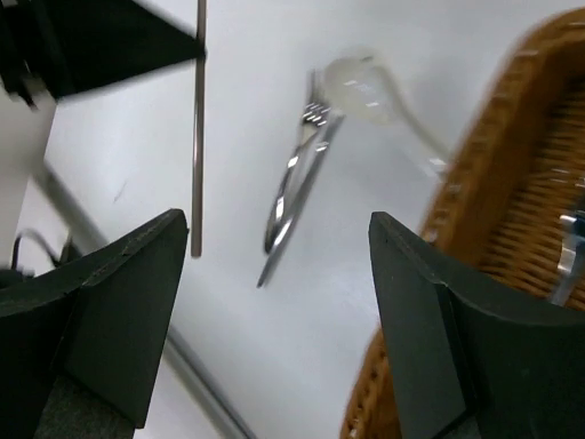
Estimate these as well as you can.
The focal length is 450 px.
Question: Is the wicker tray at (569,101) left or right of the gripper, and by how much?
Answer: right by 155 mm

Question: Along the approach direction, how far is the wicker tray at (569,101) past the fingertips?
Answer: 100 mm

